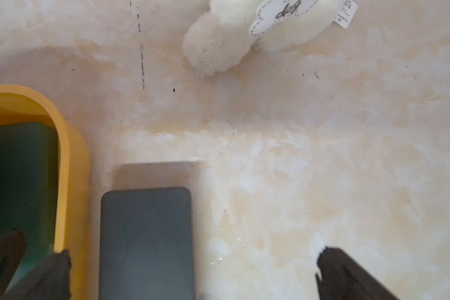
[request] What's the approach distance from the fingertips to the black case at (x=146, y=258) in m? No need to be exact. Answer in a sentence.
[reply] Measured along the approach axis, the fingertips are short of the black case by 0.08 m.
[request] How big is the sideways gap from the hand to the black case, and which way in m? No need to be exact. Answer in a sentence.
[reply] Compared with the fingertips, the black case sits off to the side by 0.03 m left.
